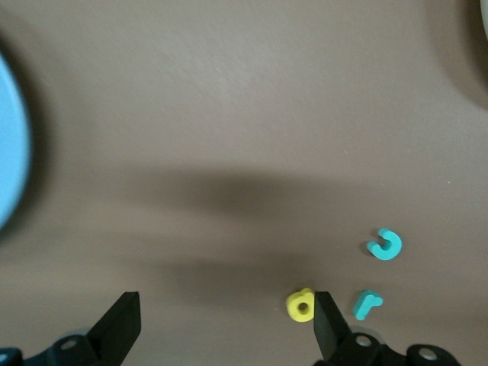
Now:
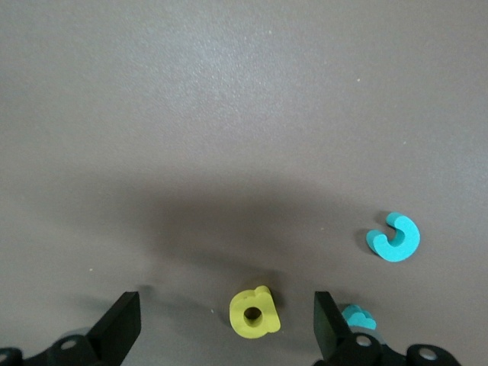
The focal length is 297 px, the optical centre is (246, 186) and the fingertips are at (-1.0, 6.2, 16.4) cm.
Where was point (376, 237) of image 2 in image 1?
[373, 246]
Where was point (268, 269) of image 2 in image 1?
[308, 277]
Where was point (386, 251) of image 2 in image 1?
[380, 254]
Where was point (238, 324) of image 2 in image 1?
[294, 314]
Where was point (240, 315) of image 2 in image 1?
[294, 308]
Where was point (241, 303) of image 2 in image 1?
[294, 301]
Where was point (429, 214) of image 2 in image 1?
[407, 225]
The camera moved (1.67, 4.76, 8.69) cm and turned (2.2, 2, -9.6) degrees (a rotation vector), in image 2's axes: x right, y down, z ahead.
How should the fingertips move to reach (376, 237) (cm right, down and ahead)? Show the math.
Match in image 1: (373, 246)
Lens distortion: small
With the camera's turn undone = (373, 246) rotated by (-2.2, -2, 9.6) degrees = (350, 277)
Parallax in y = 277 - 237 = 40 px
Pixels from centre = 277 - 186 = 91 px
Depth = (focal length * move down - pixels from centre * move ahead) / parallax = (297 * 4.76 - 91 * 8.69) / 40 = (1413.72 - 790.79) / 40 = 622.93 / 40 = 15.6 cm
Right of the camera = (x - centre x) * depth / focal length = (376 - 246) * 15.6 / 297 = 6.8 cm
Down from the camera = (y - centre y) * depth / focal length = (237 - 186) * 15.6 / 297 = 2.7 cm
From the fingertips = (right, down, depth) - fingertips = (6.8, 2.7, 15.6) - (-1.0, 6.2, 16.4) = (7.8, -3.5, -0.8) cm
Is that point where the fingertips would close? no
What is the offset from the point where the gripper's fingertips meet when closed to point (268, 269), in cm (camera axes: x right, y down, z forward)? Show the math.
Match in image 1: (308, 277)
Lens distortion: small
With the camera's turn undone = (308, 277) rotated by (-2.2, -2, 9.6) degrees = (281, 297)
Parallax in y = 297 - 269 = 28 px
Pixels from centre = 297 - 186 = 111 px
Depth = (focal length * move down - pixels from centre * move ahead) / parallax = (297 * 4.76 - 111 * 8.69) / 28 = (1413.72 - 964.59) / 28 = 449.13 / 28 = 16.0 cm
Right of the camera = (x - centre x) * depth / focal length = (268 - 246) * 16.0 / 297 = 1.2 cm
Down from the camera = (y - centre y) * depth / focal length = (269 - 186) * 16.0 / 297 = 4.5 cm
From the fingertips = (right, down, depth) - fingertips = (1.2, 4.5, 16.0) - (-1.0, 6.2, 16.4) = (2.2, -1.7, -0.4) cm
Is that point where the fingertips would close? maybe
